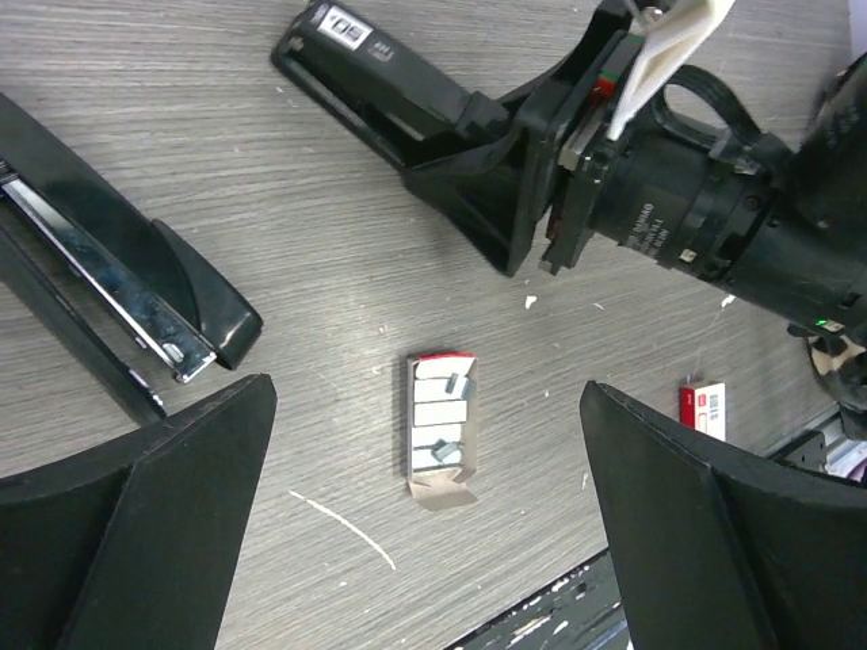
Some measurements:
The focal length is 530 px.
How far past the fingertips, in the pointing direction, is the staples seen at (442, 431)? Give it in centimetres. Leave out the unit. 6.5
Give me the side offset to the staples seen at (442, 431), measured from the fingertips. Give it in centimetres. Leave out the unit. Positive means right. +0.7
